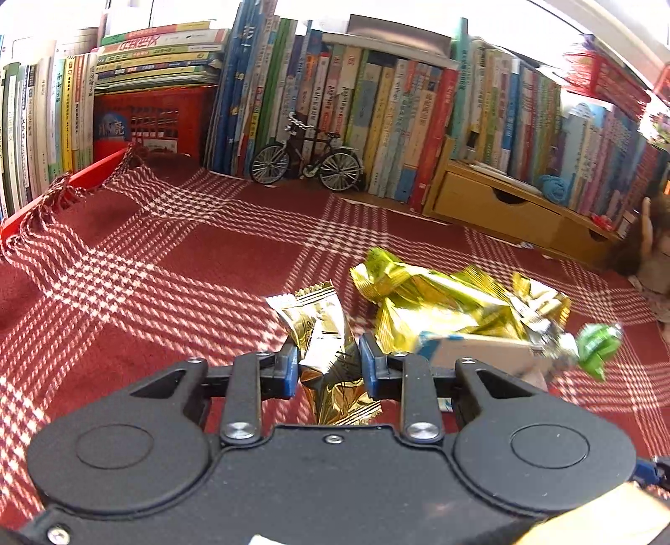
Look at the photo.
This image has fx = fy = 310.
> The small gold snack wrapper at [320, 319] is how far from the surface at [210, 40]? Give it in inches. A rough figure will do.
The distance is about 17 inches.
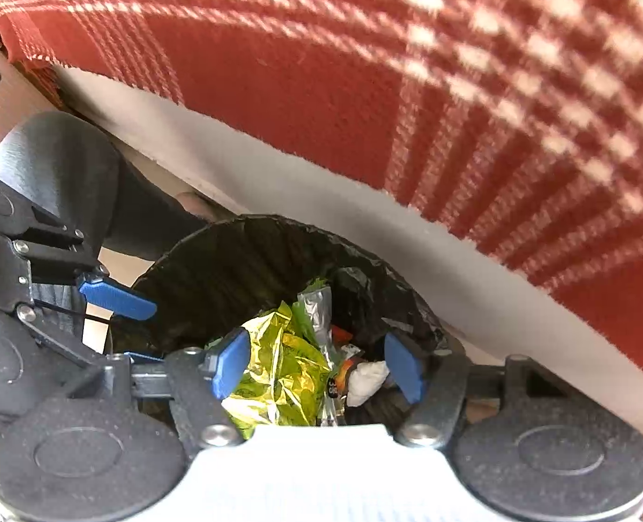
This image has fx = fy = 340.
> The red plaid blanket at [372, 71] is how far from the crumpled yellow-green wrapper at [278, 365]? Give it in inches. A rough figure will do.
The distance is about 12 inches.
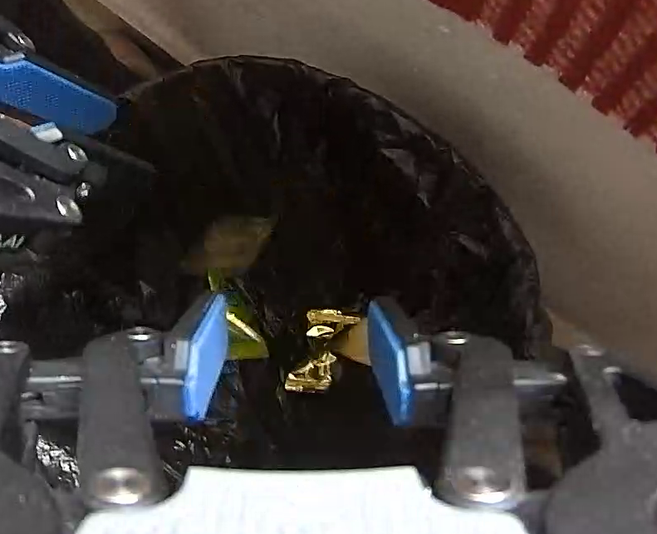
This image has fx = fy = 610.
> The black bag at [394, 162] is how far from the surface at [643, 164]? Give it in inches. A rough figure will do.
The distance is about 5 inches.
